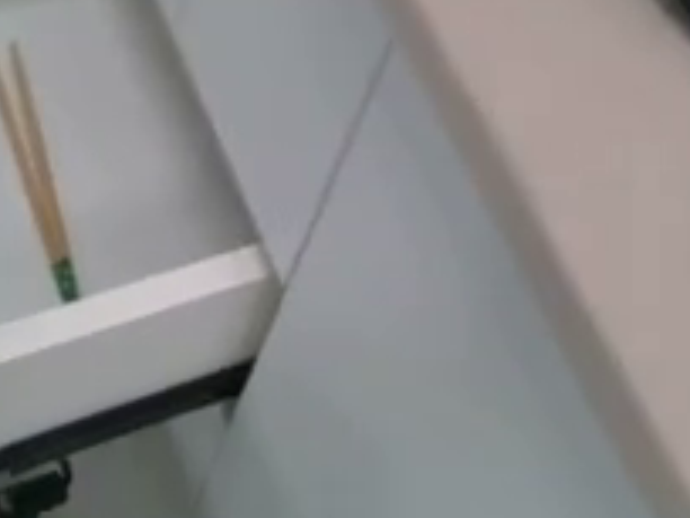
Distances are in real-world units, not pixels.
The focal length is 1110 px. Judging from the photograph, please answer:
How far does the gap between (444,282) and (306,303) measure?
15.0 cm

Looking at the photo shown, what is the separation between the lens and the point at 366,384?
46.0 cm

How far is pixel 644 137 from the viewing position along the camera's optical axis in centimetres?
25.1

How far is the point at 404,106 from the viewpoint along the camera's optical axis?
0.34m

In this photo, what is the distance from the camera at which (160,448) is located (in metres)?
0.94

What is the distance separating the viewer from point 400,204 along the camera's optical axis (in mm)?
369

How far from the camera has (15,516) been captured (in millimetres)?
738

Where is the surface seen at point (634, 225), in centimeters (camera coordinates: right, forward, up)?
(6.2, 24.3, 0.7)

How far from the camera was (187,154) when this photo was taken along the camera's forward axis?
664 mm

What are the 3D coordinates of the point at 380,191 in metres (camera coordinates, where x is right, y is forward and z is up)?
(0.011, 0.380, 0.023)

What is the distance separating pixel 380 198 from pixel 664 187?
14.8 centimetres

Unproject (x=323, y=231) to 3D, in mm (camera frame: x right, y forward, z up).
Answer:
(-10, 445, 11)

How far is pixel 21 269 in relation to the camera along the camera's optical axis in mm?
638

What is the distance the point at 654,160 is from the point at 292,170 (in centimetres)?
22.4

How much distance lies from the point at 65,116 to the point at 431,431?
360 mm

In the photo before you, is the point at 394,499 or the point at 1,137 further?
the point at 1,137

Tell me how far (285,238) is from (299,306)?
3.4cm

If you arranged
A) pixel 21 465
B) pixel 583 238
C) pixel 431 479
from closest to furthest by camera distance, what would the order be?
pixel 583 238
pixel 431 479
pixel 21 465

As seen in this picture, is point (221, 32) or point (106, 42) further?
point (106, 42)

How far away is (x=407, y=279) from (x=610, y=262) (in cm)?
14.8

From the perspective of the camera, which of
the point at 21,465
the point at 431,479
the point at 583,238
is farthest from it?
the point at 21,465

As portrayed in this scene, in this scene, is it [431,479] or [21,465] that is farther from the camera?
[21,465]

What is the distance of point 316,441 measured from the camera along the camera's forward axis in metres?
0.56
